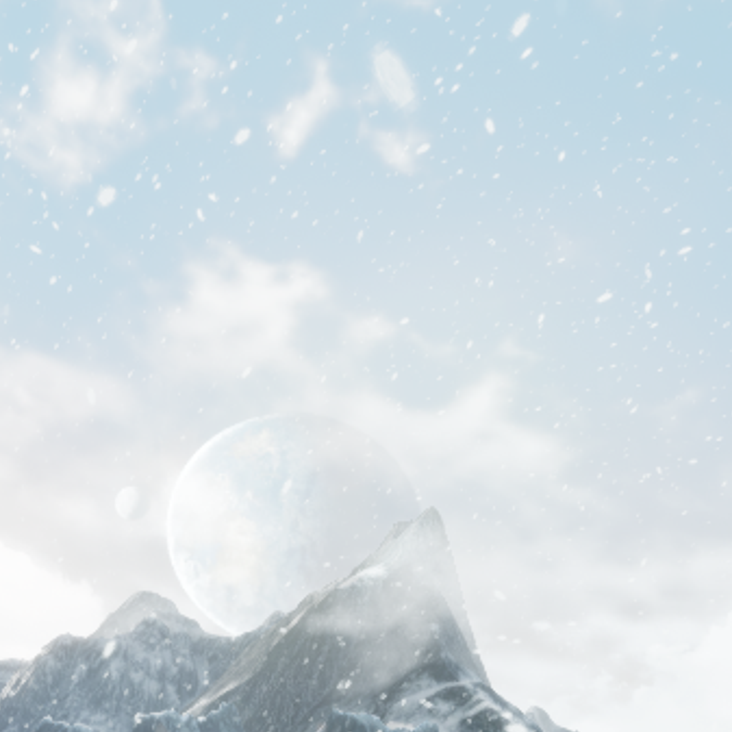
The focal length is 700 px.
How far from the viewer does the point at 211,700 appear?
1772 inches

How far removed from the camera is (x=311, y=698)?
146 ft

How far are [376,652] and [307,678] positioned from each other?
5.63m

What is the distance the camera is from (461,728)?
36.4m

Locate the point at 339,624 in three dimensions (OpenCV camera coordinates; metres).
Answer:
(-2.18, 21.07, 51.28)

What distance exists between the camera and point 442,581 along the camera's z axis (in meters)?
58.9

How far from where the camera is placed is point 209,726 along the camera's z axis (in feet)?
131

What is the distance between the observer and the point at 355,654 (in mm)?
48671

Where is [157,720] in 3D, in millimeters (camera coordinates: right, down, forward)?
(-12898, 22789, 38654)

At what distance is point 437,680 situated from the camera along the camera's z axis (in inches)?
1687

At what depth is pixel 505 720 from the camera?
37.0 meters

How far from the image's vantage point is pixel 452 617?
51812mm

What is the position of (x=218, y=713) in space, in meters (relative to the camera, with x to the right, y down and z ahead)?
(-9.65, 23.62, 41.43)
